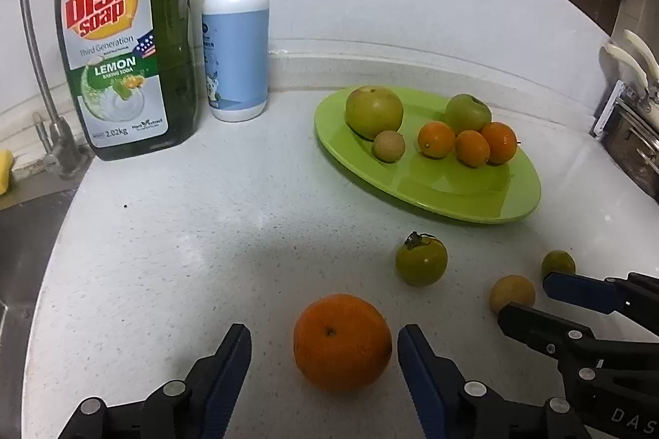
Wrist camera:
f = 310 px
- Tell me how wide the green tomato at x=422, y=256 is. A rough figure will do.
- Around 28 millimeters
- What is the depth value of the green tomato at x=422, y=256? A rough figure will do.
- Around 154 millimeters
